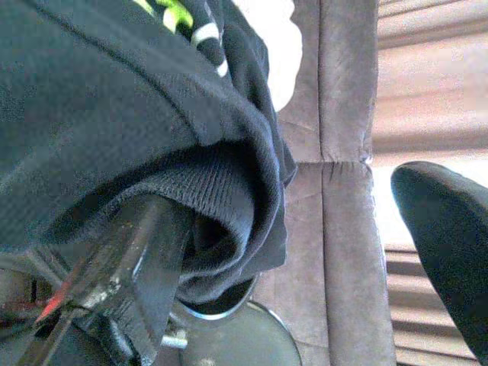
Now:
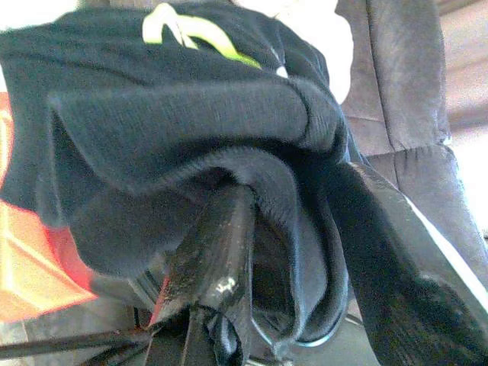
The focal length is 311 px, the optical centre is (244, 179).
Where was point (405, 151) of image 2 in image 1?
[332, 163]
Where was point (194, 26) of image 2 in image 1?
out of view
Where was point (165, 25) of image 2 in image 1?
out of view
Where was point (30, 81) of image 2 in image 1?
out of view
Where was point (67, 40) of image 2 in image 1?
out of view
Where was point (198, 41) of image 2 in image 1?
out of view
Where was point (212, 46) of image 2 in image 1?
out of view
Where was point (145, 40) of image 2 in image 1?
out of view
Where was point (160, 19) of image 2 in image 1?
out of view
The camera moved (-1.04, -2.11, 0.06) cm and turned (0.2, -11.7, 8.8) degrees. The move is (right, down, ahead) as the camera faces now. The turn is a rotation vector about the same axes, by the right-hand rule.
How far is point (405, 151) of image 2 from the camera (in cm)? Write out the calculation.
In image 1: (332, 163)
Lens distortion: small
Corrected for the turn = (332, 163) rotated by (-0.2, 11.7, -8.8) degrees = (402, 143)
Parallax in y = 143 - 151 = -8 px, too small to triangulate
Depth by eye: about 92.7 cm
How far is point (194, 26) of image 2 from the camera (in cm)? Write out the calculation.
In image 1: out of view, so can't triangulate
Depth by eye: about 12.4 cm
